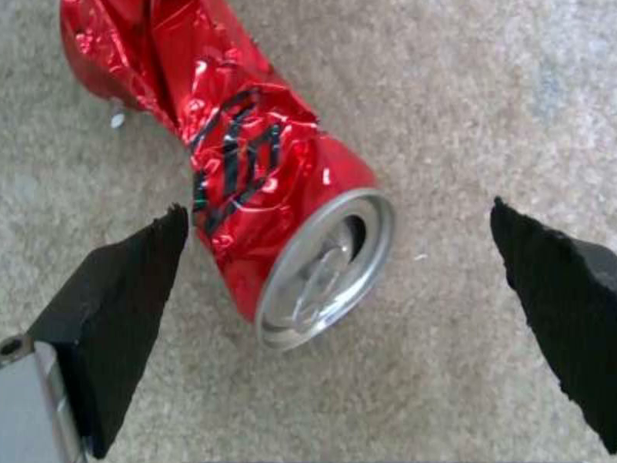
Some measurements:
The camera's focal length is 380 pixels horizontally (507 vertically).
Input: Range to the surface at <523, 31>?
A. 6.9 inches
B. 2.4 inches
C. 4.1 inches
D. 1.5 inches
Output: A
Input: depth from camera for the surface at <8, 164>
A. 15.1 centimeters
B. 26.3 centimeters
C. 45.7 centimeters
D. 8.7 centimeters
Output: A
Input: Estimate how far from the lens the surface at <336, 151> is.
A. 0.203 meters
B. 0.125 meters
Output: B
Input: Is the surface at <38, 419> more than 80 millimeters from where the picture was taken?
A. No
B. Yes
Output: A
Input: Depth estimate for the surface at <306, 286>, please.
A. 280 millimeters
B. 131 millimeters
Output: B
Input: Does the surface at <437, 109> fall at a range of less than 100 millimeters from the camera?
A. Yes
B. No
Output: B
